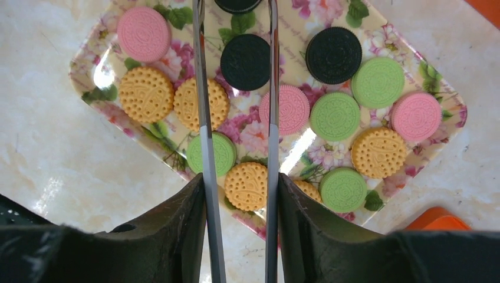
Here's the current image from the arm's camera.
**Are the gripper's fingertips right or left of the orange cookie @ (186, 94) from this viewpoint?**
right

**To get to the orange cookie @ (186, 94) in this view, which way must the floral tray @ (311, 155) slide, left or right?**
left

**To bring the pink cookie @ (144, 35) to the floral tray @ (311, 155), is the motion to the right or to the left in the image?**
right

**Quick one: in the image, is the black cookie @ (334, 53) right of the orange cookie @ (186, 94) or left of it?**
right

